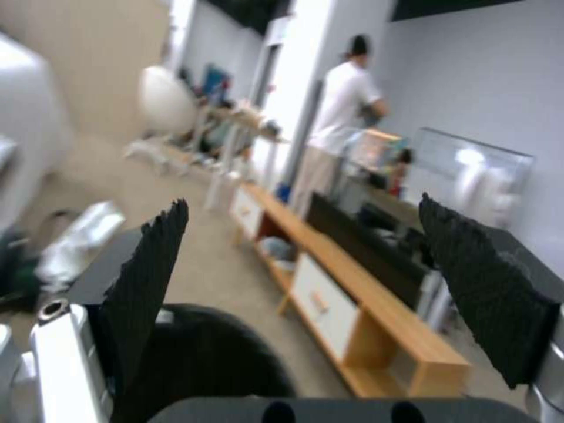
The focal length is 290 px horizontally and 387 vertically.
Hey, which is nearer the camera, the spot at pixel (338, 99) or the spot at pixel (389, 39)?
spot at pixel (338, 99)
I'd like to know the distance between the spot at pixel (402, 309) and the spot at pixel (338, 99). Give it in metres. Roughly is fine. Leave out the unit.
1.5
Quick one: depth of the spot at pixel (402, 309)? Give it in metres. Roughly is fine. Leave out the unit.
1.3
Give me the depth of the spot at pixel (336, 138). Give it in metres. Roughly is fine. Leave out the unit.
2.4
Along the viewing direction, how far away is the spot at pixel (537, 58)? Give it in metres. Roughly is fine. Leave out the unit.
3.4
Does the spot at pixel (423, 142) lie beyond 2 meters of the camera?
Yep.
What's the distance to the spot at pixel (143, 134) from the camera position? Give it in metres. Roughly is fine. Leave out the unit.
3.4
